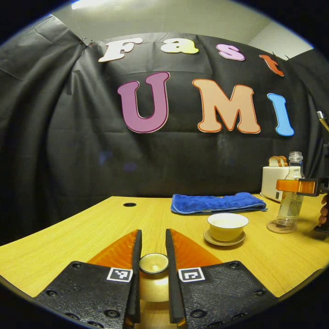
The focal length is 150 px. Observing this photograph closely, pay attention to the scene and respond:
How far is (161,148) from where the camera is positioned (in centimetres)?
64.5

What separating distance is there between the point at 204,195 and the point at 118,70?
34.65 inches

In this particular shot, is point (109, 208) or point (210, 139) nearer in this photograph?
point (109, 208)

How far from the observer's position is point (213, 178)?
640 millimetres

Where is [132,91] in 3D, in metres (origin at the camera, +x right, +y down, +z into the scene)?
(-0.143, -0.392, 0.600)

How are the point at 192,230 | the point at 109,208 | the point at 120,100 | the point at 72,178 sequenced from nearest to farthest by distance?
the point at 192,230 → the point at 109,208 → the point at 72,178 → the point at 120,100

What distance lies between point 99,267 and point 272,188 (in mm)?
658

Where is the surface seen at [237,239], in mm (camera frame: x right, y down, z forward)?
(146, 164, 227)

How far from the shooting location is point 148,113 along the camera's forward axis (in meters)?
0.61

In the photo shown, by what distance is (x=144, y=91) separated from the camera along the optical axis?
0.58 m

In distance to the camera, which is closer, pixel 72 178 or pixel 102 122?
pixel 72 178

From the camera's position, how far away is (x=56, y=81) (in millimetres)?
473

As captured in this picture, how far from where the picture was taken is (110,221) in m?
0.37

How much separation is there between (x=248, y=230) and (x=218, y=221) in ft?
0.37

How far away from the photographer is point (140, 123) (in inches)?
24.52

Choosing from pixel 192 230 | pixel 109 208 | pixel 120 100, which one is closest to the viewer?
pixel 192 230

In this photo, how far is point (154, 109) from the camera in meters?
0.58

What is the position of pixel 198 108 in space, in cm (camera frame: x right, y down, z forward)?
(15.7, -28.6, 60.5)

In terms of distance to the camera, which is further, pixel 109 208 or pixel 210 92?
pixel 210 92

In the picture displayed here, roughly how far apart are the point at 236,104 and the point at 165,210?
0.62m

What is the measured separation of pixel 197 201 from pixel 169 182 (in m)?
0.19

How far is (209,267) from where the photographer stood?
0.06 m

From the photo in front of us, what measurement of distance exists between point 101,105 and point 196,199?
66.7 centimetres
